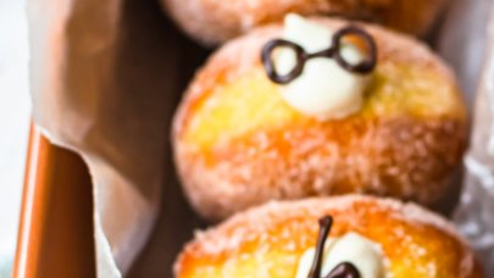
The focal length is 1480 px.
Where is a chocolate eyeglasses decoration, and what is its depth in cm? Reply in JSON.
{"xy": [326, 54], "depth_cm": 38.7}
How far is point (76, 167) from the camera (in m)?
0.406
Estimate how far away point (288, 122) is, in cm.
39.5
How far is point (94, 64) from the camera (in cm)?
43.0
